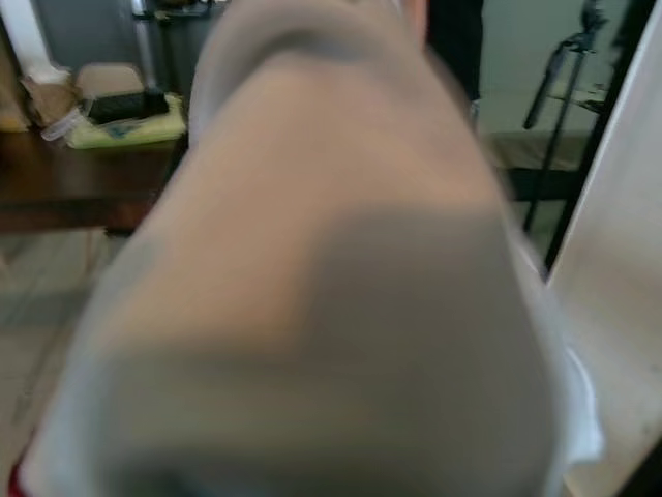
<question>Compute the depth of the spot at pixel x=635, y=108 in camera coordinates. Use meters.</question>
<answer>0.724 m</answer>
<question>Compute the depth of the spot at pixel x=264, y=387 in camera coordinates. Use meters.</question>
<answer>0.116 m</answer>
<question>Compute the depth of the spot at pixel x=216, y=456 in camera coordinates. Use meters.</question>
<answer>0.111 m</answer>
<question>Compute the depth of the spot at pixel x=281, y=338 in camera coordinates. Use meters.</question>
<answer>0.122 m</answer>
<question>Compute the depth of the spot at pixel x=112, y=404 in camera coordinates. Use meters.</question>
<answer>0.109 m</answer>
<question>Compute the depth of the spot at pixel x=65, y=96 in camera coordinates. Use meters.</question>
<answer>1.076 m</answer>
